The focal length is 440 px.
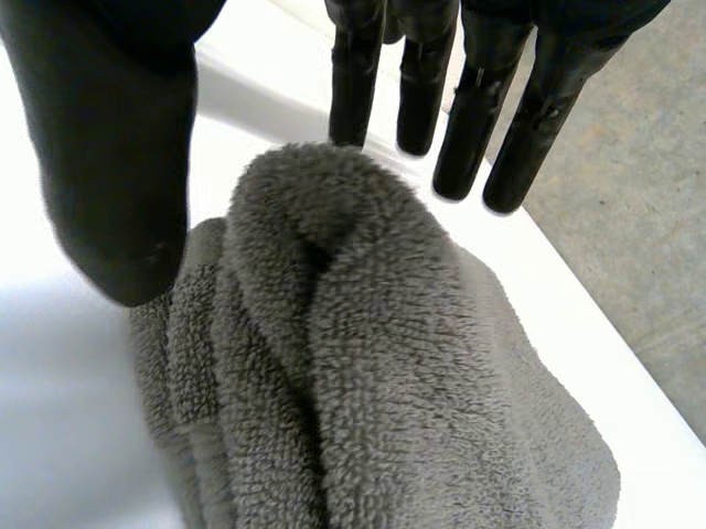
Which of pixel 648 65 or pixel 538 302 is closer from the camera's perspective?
pixel 538 302

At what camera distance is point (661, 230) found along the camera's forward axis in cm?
61.4

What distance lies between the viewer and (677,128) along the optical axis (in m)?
0.618

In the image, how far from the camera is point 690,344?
573mm

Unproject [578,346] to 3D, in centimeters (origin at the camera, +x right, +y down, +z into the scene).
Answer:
(26.8, 10.0, 50.4)

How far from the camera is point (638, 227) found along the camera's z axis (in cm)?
63.7

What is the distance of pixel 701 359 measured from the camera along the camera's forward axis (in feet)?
1.846

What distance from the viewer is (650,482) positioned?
15.81 inches

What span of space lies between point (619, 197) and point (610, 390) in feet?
1.059

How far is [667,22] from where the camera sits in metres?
0.646

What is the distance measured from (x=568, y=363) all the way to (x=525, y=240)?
0.222 m

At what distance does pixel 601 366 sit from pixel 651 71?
464 mm

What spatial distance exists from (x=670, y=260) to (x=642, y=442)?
0.282 m

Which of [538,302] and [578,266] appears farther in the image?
[578,266]

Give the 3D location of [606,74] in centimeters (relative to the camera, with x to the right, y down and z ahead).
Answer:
(41.8, -30.4, 69.9)

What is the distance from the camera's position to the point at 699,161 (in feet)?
1.948

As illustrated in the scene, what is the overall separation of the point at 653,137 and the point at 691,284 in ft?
0.734

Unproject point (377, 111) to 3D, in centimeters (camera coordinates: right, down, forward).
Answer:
(3.8, -19.8, 57.7)

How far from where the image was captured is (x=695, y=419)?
55.7 centimetres

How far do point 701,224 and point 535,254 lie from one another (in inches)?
8.51
